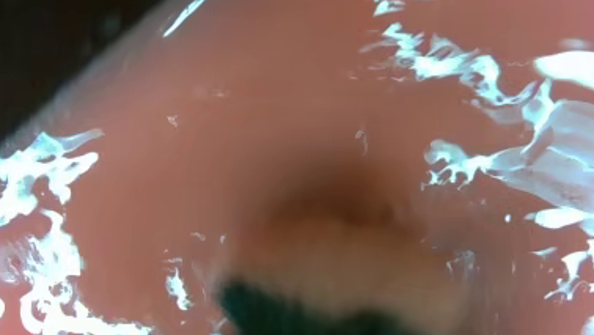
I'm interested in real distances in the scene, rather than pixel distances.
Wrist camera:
Measured point to point, the spot at (195, 125) and the spot at (8, 112) are 3.6 centimeters apart.
The spot at (297, 22) has a depth from the camera of 8.1 centimeters.
From the look of it, the spot at (8, 112) is 9.4 centimeters from the camera.
The camera sees the spot at (387, 216) at a depth of 8.4 centimeters.
